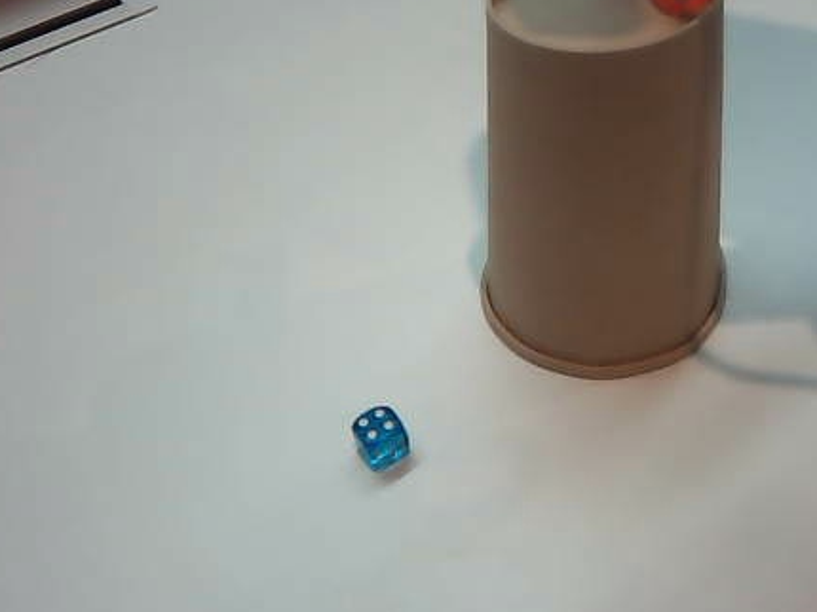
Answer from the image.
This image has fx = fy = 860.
distance from camera to the cup?
[A] 12 centimetres [B] 20 centimetres
=> B
How much distance separates the camera from the blue cube?
[A] 22 centimetres [B] 47 centimetres [C] 100 centimetres [D] 215 centimetres
=> A
Compute the norm of the vector from the blue cube @ x=382, y=438 to the cup @ x=605, y=202.
[A] 21 centimetres [B] 13 centimetres [C] 8 centimetres
=> C
